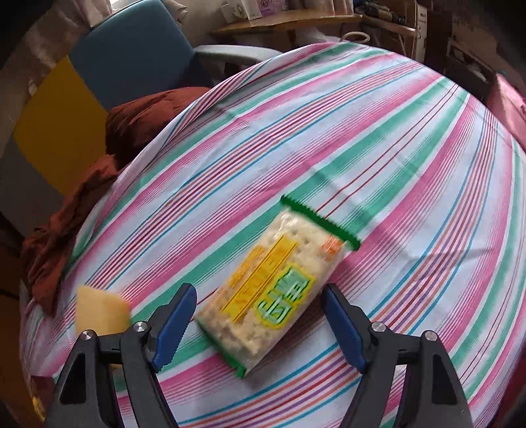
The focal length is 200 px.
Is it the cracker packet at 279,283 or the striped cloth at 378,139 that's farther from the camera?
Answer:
The striped cloth.
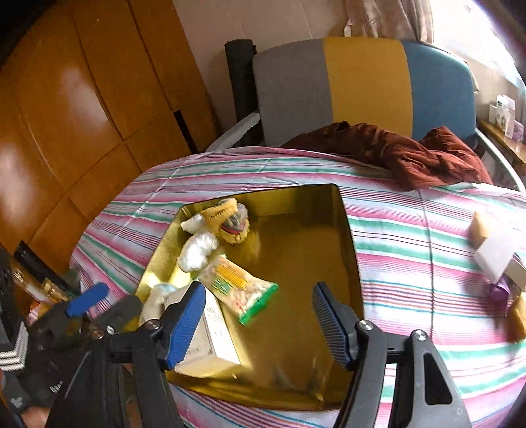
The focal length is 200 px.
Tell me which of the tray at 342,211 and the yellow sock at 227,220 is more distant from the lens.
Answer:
The yellow sock.
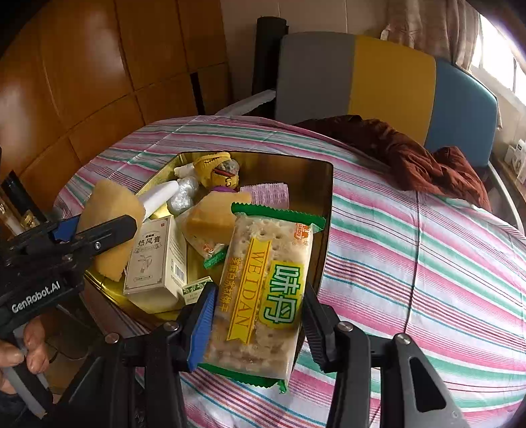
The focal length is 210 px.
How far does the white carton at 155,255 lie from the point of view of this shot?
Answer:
18.2 cm.
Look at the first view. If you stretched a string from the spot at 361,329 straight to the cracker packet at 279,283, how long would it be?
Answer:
5.0 cm.
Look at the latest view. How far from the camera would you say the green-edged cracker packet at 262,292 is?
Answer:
10.2 cm.
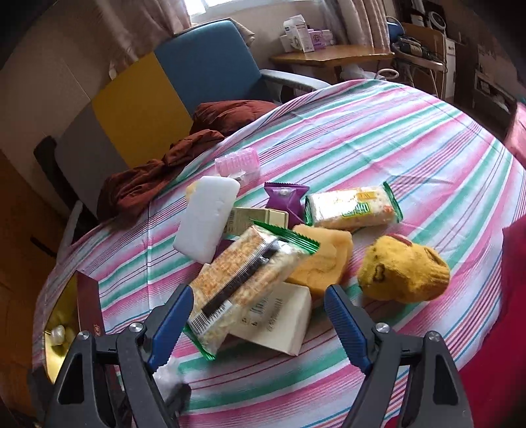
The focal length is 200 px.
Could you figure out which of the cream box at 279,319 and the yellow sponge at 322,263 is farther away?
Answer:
The yellow sponge.
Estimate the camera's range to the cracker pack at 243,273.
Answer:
13.5 cm.
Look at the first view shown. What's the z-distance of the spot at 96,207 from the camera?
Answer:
20.0 cm.
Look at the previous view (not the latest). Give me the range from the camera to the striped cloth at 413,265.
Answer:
21.3 cm.
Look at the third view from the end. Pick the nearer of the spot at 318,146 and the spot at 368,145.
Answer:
The spot at 368,145.
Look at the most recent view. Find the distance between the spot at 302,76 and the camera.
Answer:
55.2 cm.
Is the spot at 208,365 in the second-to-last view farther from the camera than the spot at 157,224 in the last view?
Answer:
No.
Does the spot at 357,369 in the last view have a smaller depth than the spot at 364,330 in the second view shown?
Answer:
No.
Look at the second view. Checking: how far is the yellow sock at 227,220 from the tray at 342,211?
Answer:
16.3 cm.
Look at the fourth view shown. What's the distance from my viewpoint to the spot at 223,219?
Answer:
21.0 cm.
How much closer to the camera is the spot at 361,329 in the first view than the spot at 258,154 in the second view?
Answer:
45.5 cm.
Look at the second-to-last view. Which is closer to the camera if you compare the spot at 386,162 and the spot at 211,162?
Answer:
The spot at 211,162.
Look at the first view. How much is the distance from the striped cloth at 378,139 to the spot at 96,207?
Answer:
33.3 cm.
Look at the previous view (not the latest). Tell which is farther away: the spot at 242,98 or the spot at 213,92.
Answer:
The spot at 242,98.
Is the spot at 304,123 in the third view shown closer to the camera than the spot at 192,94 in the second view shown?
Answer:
Yes.
